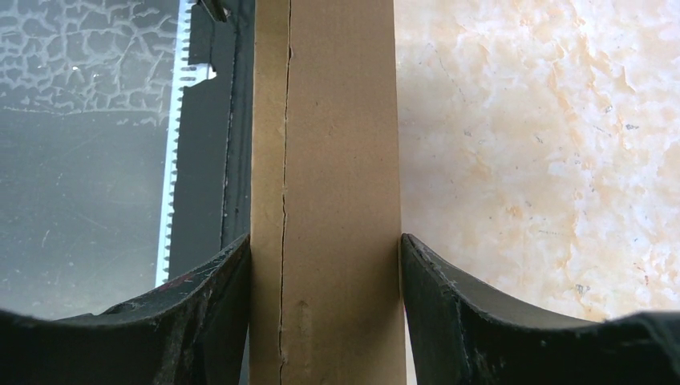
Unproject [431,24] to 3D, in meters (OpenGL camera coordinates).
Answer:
(0.090, 0.169, -0.342)

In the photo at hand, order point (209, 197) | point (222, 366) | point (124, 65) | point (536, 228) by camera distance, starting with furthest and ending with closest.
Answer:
point (124, 65), point (209, 197), point (536, 228), point (222, 366)

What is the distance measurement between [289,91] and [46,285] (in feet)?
1.31

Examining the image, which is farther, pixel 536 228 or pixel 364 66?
pixel 536 228

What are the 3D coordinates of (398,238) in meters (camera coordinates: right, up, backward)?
(0.023, -0.017, -0.136)

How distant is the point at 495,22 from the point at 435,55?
66 millimetres

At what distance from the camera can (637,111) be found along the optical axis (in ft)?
1.03

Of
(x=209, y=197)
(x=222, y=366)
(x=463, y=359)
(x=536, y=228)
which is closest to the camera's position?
(x=463, y=359)

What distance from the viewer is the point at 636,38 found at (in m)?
0.32

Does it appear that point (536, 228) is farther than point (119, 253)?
No

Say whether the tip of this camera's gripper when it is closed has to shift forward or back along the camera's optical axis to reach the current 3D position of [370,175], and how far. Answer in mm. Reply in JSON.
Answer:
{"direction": "back", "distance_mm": 18}

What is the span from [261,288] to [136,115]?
332mm

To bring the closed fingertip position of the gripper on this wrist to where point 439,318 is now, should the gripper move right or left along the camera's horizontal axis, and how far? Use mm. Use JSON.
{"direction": "right", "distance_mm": 32}

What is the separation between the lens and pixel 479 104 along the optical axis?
330 mm

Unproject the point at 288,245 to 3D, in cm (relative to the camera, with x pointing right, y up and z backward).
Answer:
(-1.6, -1.6, -11.0)

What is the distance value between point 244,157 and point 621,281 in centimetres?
36.7

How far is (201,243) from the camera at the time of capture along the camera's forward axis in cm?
34.2

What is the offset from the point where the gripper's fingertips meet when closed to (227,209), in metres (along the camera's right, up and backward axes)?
(-0.109, 0.006, -0.196)

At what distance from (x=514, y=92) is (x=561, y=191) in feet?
0.33

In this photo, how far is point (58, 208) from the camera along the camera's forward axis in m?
0.36

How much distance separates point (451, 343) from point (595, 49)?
14.21 inches

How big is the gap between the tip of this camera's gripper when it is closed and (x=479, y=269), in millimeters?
218

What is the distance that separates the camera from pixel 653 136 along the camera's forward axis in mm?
310

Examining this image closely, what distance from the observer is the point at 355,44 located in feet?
0.44

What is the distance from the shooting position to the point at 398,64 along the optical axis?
342 millimetres

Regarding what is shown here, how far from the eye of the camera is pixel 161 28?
1.206 feet

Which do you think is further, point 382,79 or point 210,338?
point 382,79
